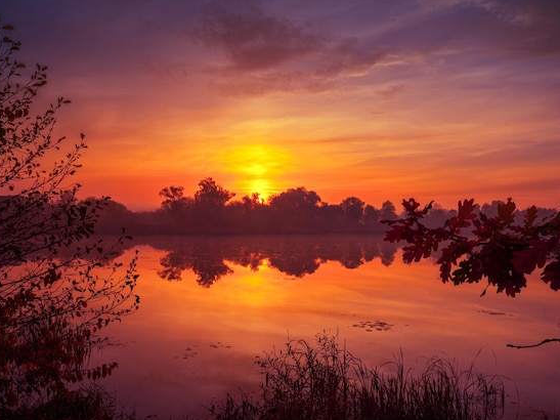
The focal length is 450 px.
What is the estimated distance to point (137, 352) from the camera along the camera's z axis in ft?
45.1

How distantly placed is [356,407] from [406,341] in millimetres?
6930

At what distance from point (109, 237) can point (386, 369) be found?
70.3 meters

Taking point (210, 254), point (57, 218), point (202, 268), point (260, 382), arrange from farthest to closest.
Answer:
point (210, 254) → point (202, 268) → point (260, 382) → point (57, 218)

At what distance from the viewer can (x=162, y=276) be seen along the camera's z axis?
1242 inches

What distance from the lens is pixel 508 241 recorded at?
3052mm

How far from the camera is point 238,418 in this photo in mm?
8911

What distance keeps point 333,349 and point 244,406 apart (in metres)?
4.48

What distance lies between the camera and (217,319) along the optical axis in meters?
18.8

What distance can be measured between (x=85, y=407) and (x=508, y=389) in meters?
9.69

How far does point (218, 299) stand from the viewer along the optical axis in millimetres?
23390

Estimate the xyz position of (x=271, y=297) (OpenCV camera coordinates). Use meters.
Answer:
(-0.43, 4.70, 24.16)

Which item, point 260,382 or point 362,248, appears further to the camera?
point 362,248

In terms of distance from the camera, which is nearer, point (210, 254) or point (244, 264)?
point (244, 264)

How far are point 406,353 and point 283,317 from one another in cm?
660

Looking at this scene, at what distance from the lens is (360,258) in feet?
164

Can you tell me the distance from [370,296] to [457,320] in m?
6.38

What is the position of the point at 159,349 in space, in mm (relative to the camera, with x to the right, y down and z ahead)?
(-3772, 4377, 14185)

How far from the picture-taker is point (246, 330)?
16.9 metres

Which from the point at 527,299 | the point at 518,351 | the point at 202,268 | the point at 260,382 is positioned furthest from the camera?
the point at 202,268

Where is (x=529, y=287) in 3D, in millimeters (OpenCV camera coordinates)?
(16701, 5180, 29618)

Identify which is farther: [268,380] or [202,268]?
[202,268]

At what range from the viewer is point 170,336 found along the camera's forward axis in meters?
15.8
